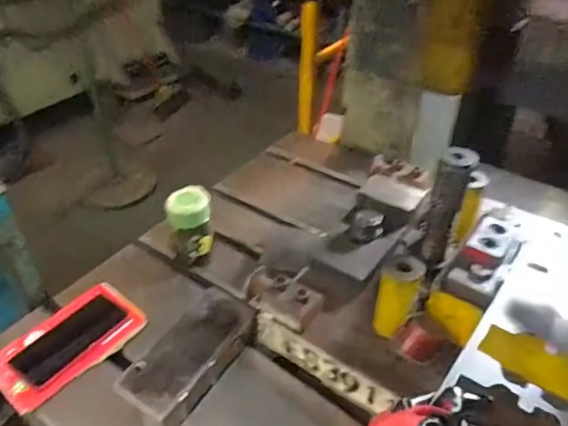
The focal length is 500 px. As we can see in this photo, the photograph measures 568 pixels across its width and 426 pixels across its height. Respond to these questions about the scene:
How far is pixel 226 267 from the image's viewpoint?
0.869 meters

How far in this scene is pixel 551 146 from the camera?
221.8cm

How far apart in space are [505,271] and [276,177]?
63.1 cm

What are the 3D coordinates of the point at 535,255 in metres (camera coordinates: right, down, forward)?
(0.278, 0.047, 0.562)

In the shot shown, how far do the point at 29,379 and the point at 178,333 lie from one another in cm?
25.9

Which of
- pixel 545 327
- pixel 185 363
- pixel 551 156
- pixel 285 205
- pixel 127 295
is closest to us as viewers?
pixel 545 327

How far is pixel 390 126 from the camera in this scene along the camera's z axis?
1.081 metres

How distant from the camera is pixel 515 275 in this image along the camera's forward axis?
20.94 inches

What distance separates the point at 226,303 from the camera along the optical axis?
59.4cm

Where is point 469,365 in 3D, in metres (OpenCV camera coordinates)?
(0.163, 0.135, 0.446)

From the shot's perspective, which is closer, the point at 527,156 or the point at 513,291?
the point at 513,291

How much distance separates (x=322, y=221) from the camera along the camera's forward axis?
3.063 ft

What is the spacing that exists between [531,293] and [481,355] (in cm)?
10.4

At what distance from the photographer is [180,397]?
52.2 centimetres

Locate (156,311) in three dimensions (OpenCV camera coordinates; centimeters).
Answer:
(-20.4, 15.8, 79.6)

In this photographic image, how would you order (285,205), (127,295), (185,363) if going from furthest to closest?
(285,205)
(127,295)
(185,363)

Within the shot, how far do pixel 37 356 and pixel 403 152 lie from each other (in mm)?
789

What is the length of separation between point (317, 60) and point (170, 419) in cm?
109.2

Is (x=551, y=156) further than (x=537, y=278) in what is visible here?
Yes

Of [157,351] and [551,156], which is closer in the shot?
[157,351]

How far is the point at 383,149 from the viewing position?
1.121m

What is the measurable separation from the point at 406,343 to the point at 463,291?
3.31 inches

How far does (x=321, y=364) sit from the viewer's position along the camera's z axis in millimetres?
569
